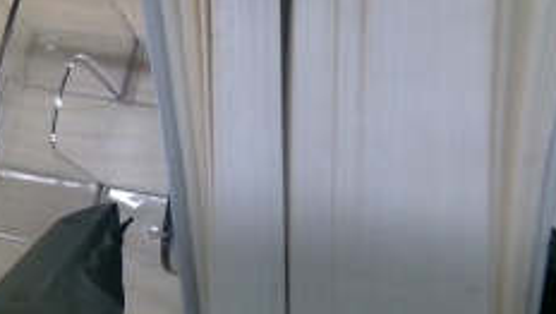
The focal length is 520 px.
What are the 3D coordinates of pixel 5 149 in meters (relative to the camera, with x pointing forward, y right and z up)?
(0.323, -0.174, 0.005)

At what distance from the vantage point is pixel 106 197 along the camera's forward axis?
0.313 meters

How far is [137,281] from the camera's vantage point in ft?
0.982

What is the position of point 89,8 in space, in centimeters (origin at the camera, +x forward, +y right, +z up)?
(34.6, -12.5, 9.8)

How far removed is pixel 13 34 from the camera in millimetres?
213

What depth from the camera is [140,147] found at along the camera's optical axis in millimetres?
321

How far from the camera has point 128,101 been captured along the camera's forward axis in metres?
0.328

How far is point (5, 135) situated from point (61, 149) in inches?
1.54

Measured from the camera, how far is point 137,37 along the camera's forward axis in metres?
0.337

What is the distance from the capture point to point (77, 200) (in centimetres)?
31.3

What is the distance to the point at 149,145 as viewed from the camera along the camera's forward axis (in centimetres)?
32.1

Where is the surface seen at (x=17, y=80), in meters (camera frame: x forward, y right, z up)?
(0.335, -0.170, 0.050)

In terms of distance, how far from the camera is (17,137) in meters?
0.325
